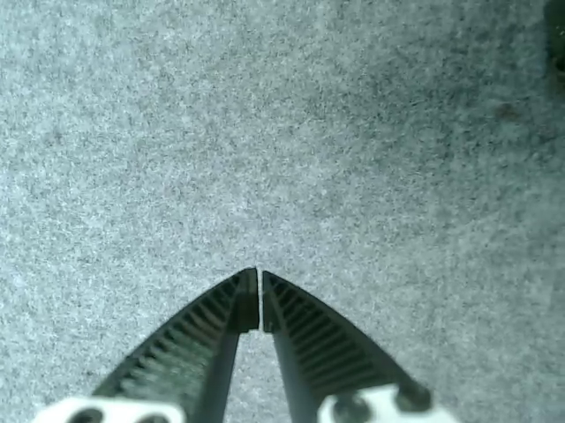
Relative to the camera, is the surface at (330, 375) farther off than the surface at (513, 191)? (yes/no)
No
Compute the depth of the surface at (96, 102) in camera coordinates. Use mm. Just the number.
236
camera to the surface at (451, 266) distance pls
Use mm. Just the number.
208
